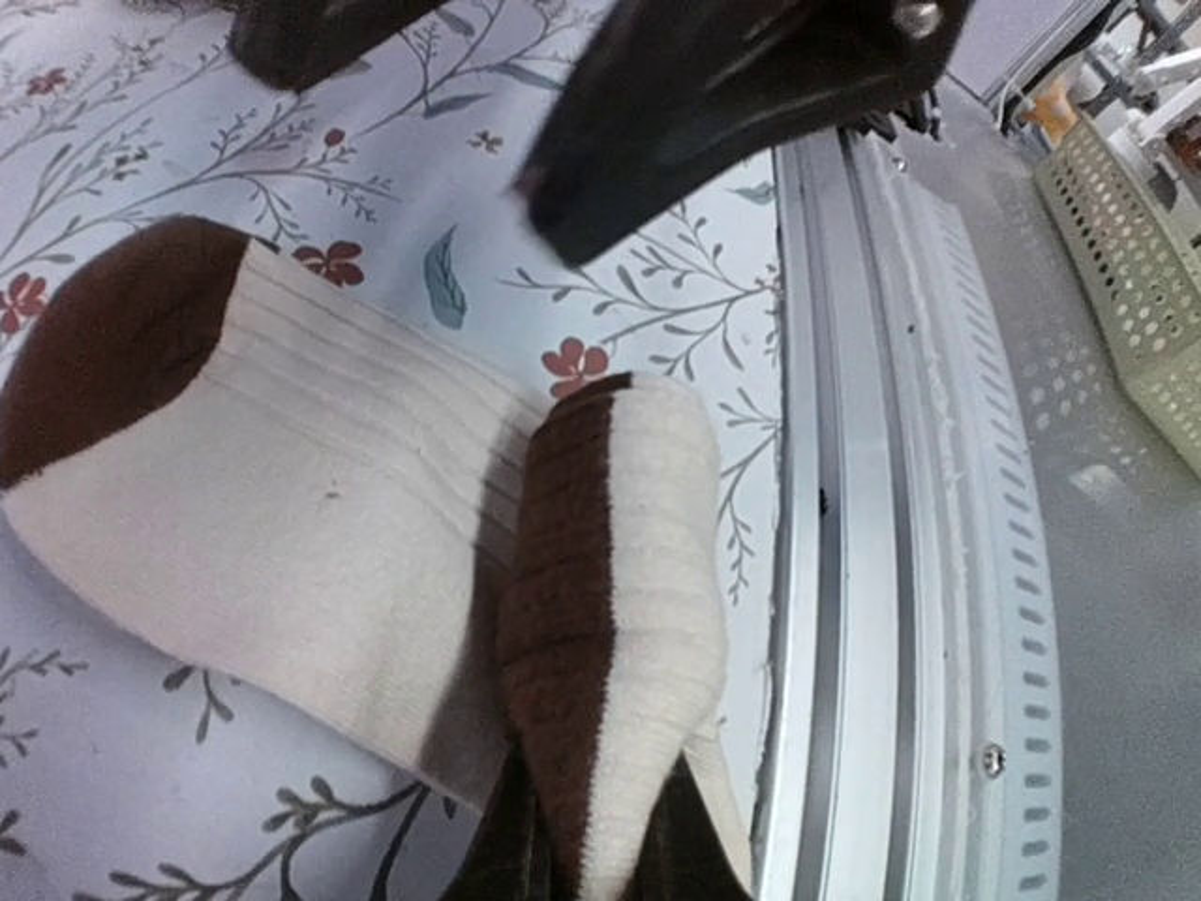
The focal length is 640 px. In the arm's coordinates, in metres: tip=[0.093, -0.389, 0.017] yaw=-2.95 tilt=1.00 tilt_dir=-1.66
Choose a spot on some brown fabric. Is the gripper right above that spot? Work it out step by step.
Brown fabric: pixel (126, 333)
Where the gripper would land: (596, 765)
Error right in the picture ≈ -0.088 m
Error up in the picture ≈ 0.059 m
Picture right, in the arm's axes = (cos(yaw), sin(yaw)) = (cos(-2.95), sin(-2.95)) = (-0.982, -0.190)
Picture up, in the arm's axes = (-sin(yaw), cos(yaw)) = (0.190, -0.982)
Move = error right × picture right + error up × picture up = -0.088 × (-0.982, -0.190) + 0.059 × (0.190, -0.982) = (0.098, -0.041) m
Target = tip + move = (0.093, -0.389) + (0.098, -0.041) = (0.191, -0.430) m
Length of the move = √(0.098² + (-0.041)²) = 0.106 m
Lined up (within 0.02 m)? 0.106 ≥ 0.02, so no
